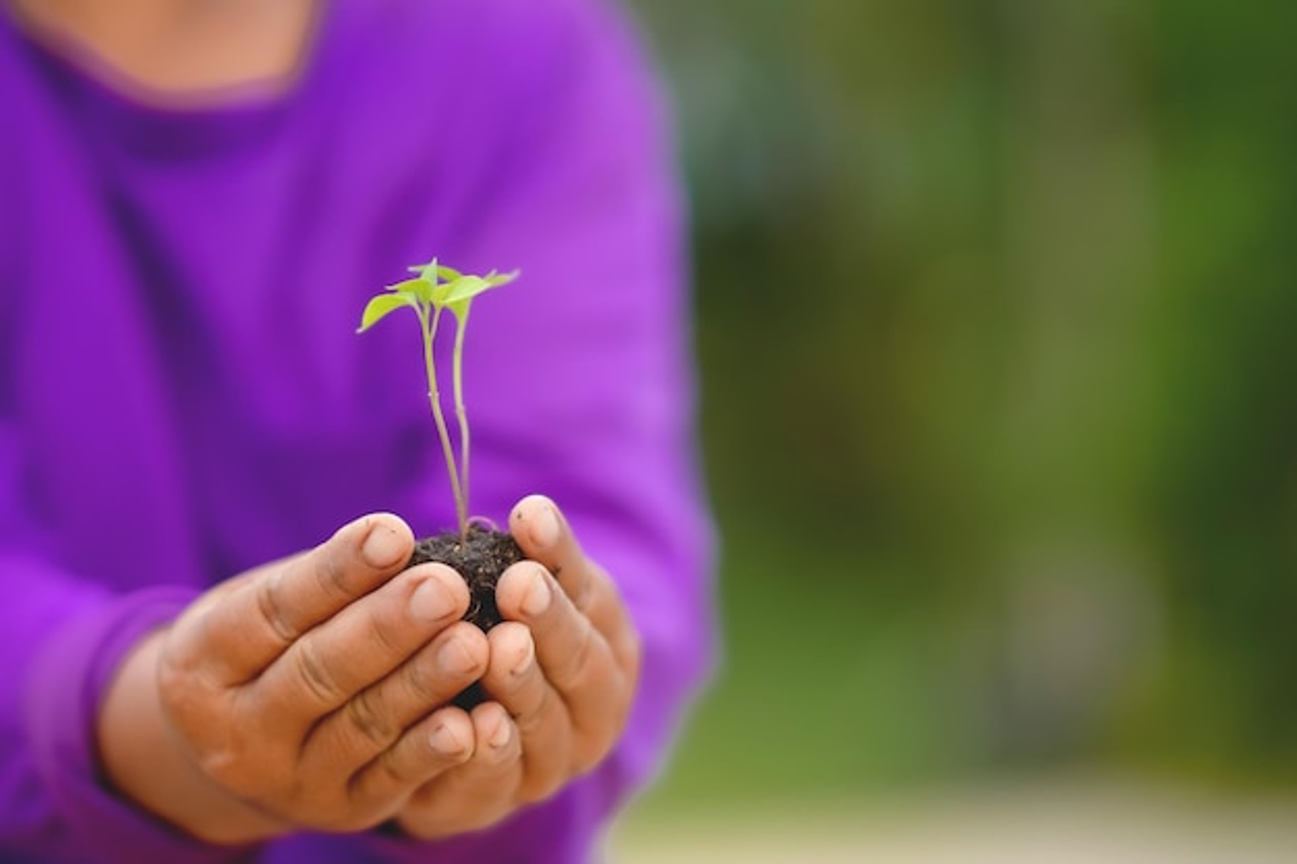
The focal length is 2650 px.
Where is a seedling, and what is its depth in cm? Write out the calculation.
Position in the image: (471, 537)
Edge pixels: (434, 260), (483, 695)
Span in pixels = √((483 - 434)² + (695 - 260)²) = 438 px
Actual span ≈ 12.2 cm
Distance from the camera = focal length × actual span / span in pixels = 2650 × 12.2 / 438 = 73.8 cm
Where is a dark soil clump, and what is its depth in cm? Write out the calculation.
Position in the image: (475, 574)
Edge pixels: (471, 525), (479, 701)
Span in pixels = √((479 - 471)² + (701 - 525)²) = 176 px
Actual span ≈ 4.9 cm
Distance from the camera = focal length × actual span / span in pixels = 2650 × 4.9 / 176 = 73.8 cm
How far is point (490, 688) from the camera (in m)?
0.727
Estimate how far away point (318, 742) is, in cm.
75.1
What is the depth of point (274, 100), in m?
1.011
